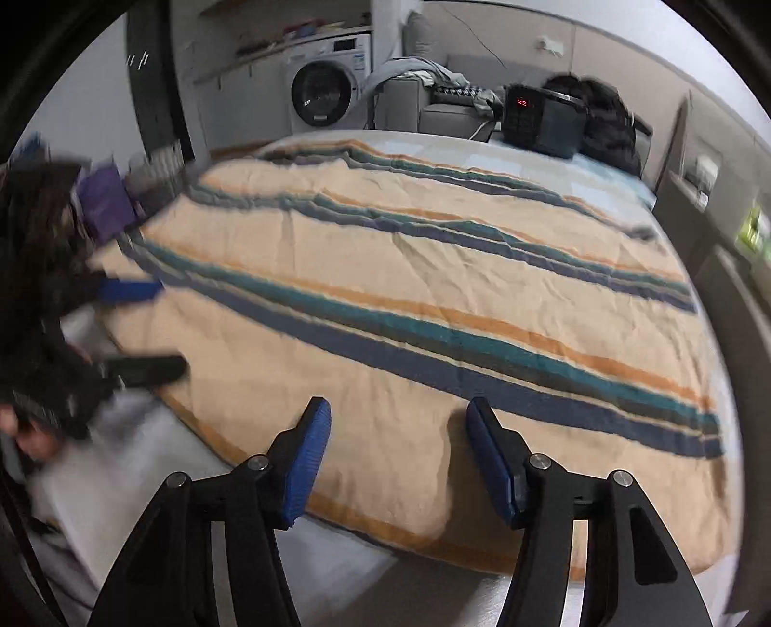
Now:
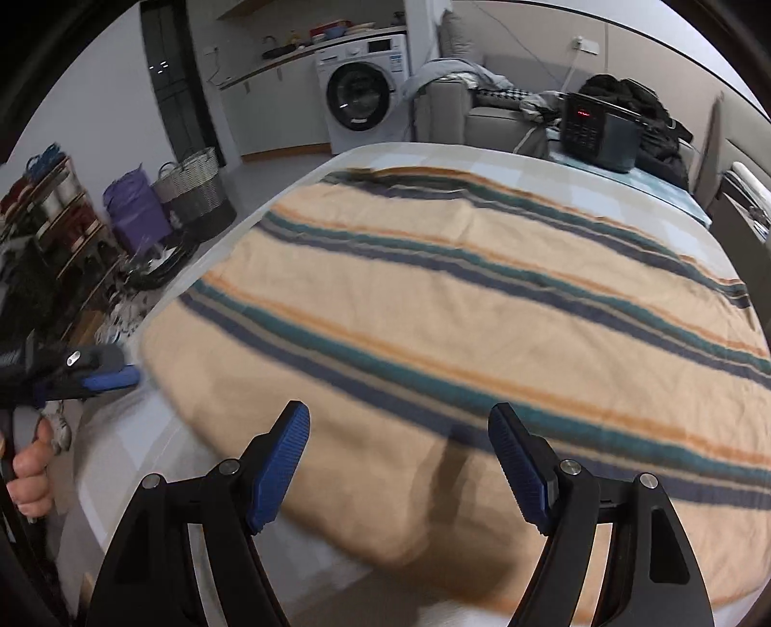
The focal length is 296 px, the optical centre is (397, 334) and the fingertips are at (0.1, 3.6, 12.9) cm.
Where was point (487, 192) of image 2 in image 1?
[364, 156]
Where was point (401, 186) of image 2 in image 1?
[301, 157]
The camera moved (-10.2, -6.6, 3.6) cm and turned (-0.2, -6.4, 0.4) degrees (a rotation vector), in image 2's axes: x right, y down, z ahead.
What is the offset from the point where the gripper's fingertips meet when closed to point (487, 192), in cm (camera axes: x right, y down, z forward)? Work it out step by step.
Match in image 1: (364, 156)
Lens distortion: too large to triangulate
Depth ≈ 27.3 cm
Right of the camera ≈ 9.4 cm
Down from the camera ≈ -14.7 cm
Offset = (right, down, depth) - fingertips = (9.4, -14.7, 27.3) - (0.1, 3.6, 12.9) = (9.3, -18.3, 14.4) cm
Would closing now pinch that exact spot? no
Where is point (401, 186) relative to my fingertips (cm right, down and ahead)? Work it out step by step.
Match in image 1: (301, 157)
Lens distortion: too large to triangulate
Depth ≈ 29.6 cm
Right of the camera ≈ 0.5 cm
Down from the camera ≈ -16.1 cm
Offset = (right, down, depth) - fingertips = (0.5, -16.1, 29.6) - (0.1, 3.6, 12.9) = (0.4, -19.7, 16.7) cm
Would closing now pinch that exact spot? no
